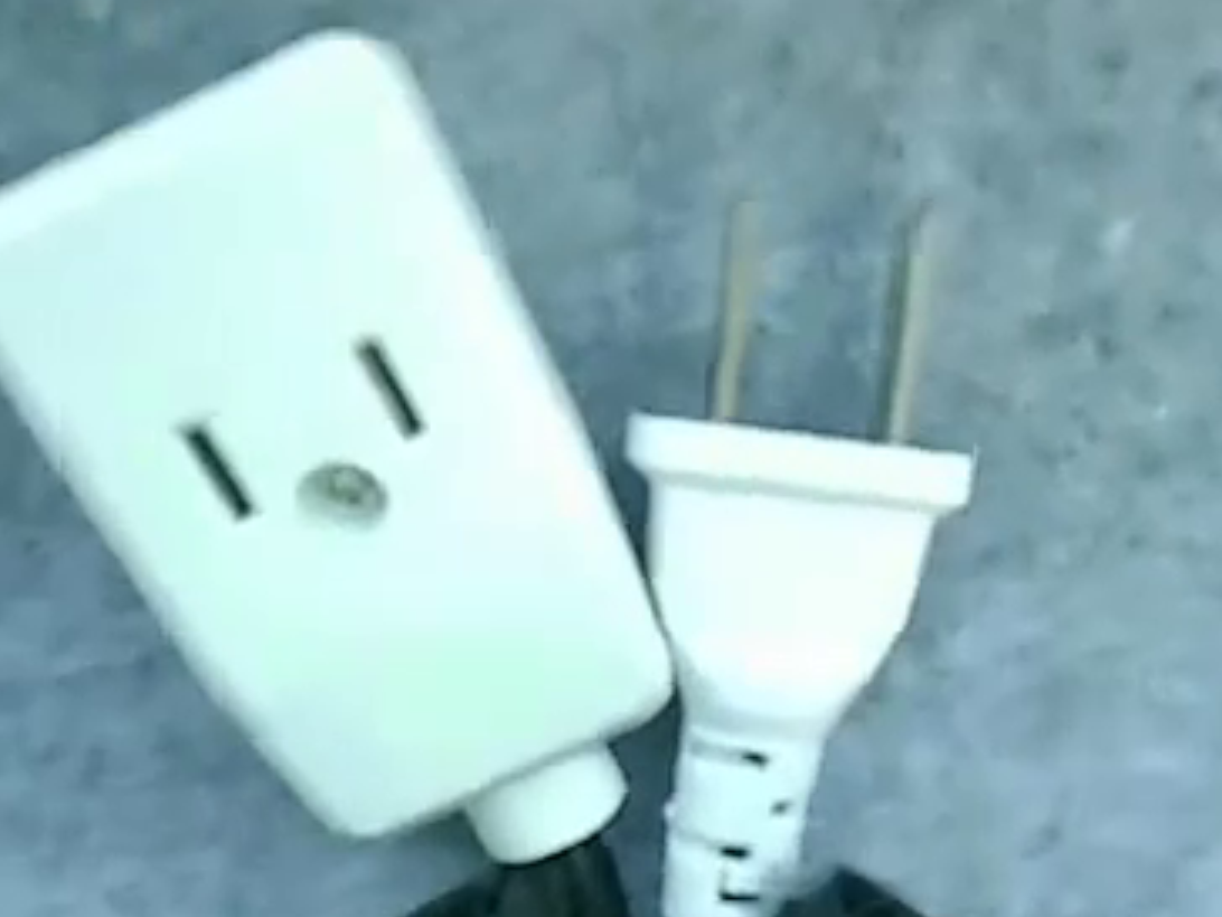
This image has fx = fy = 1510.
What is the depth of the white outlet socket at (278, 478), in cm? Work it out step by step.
Physical size ≈ 3.2 cm
Endpoints: (120, 556), (545, 348)
Apparent size = √((545 - 120)² + (556 - 348)²) = 473 px
Distance = focal length × physical size / apparent size = 1510 × 3.2 / 473 = 10.2 cm
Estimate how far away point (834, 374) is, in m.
0.116
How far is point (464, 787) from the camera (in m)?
0.108
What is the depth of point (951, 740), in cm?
11.9
